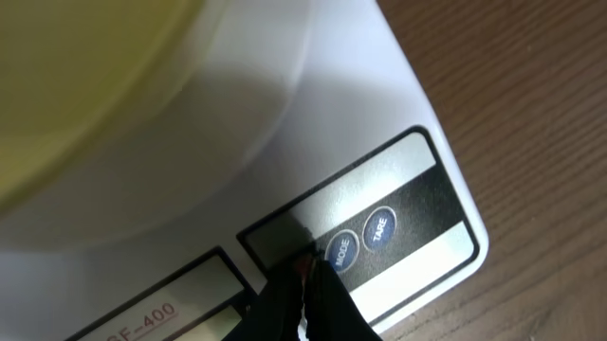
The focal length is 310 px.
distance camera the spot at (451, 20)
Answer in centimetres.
Around 11.6cm.
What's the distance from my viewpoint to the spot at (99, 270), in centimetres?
Around 8.9cm.
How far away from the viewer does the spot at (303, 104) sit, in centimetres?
Around 8.9cm.
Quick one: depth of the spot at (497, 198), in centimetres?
Around 12.5cm.
